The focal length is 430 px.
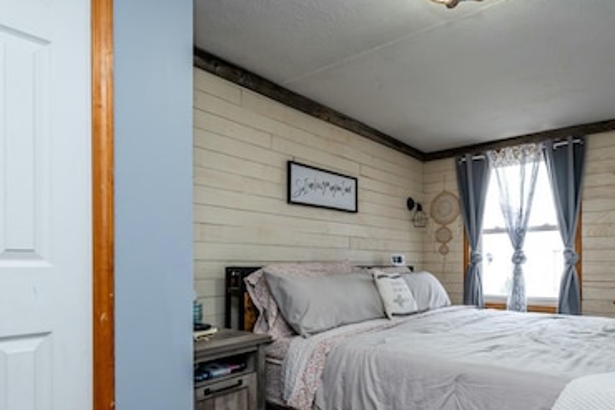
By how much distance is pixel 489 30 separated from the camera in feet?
8.55

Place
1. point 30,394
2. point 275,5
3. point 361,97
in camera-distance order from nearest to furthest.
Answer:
1. point 30,394
2. point 275,5
3. point 361,97

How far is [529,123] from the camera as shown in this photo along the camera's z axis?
4104 mm

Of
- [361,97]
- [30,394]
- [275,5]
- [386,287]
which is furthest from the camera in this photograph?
[361,97]

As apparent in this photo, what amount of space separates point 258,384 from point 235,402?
16 centimetres

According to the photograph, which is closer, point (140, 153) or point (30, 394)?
point (30, 394)

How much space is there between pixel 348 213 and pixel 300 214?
0.65m

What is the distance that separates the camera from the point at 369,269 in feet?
12.0

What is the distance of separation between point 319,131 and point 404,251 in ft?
5.86

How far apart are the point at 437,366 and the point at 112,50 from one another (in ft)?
5.73

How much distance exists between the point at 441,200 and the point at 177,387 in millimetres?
4033

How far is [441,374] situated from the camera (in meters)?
1.77

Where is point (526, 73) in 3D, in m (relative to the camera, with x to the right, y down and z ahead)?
(1.56, -0.90, 3.11)

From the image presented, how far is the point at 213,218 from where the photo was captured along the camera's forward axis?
9.47 ft

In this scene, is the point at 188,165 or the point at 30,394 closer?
the point at 30,394

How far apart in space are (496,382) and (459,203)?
3448 mm

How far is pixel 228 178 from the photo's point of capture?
3.02m

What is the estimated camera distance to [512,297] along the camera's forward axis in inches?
167

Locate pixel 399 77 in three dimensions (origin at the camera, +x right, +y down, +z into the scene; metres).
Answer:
(0.69, -0.91, 3.26)

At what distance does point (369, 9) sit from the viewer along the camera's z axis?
96.9 inches

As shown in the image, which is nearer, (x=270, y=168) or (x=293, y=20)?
(x=293, y=20)

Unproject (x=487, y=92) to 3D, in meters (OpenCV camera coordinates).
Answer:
(1.42, -0.86, 3.44)

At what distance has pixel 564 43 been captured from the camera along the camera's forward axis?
8.90 feet
